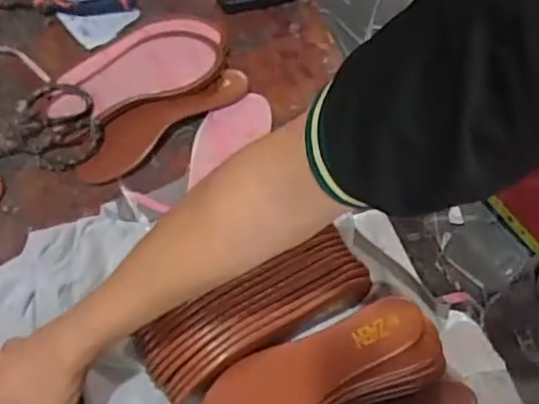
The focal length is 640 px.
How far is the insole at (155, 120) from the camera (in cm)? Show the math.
Opposite edges: (77, 176), (237, 69)
True size ≈ 23.0 cm
Size in the image = √((237 − 77)² + (176 − 69)²) = 192 px
Depth = focal length × true size / size in the image = 640 × 23.0 / 192 = 76.7 cm
